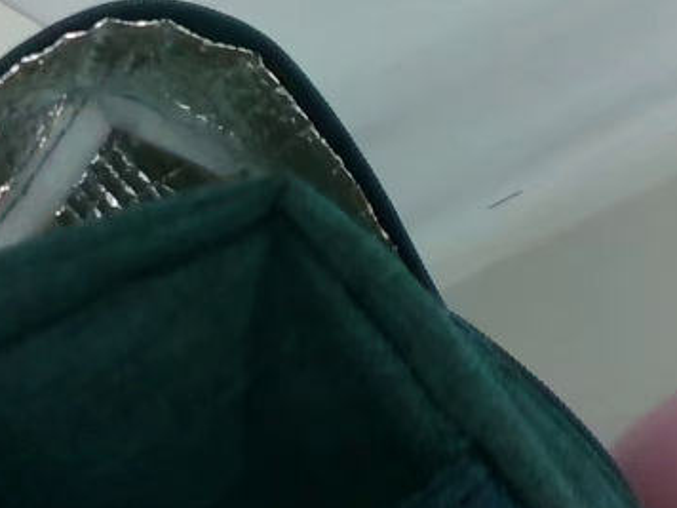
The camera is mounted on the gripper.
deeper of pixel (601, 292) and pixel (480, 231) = pixel (601, 292)
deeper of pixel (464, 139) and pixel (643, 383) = pixel (643, 383)
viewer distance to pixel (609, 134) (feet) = 4.2
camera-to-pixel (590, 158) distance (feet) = 4.4
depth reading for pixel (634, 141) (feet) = 4.4
